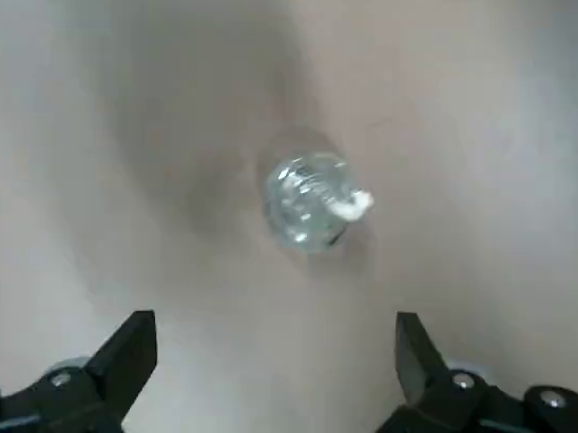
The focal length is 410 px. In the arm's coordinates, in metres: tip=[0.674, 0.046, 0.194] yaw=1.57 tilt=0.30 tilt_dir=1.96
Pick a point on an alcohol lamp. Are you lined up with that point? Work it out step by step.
Alcohol lamp: at (306, 201)
Where the gripper would land: (230, 243)
Error right in the picture: about 0.066 m
Error up in the picture: about 0.034 m
Picture right, in the arm's axes = (cos(yaw), sin(yaw)) = (cos(1.57), sin(1.57)) = (0.001, 1.000)
Picture up, in the arm's axes = (-sin(yaw), cos(yaw)) = (-1.000, 0.001)
Move = error right * picture right + error up * picture up = 0.066 * (0.001, 1.000) + 0.034 * (-1.000, 0.001) = (-0.034, 0.066) m
Target = tip + move = (0.674, 0.046) + (-0.034, 0.066) = (0.640, 0.112) m
Length of the move = sqrt((-0.034)^2 + 0.066^2) = 0.074 m
Lined up (within 0.02 m)? 0.074 >= 0.02, so no
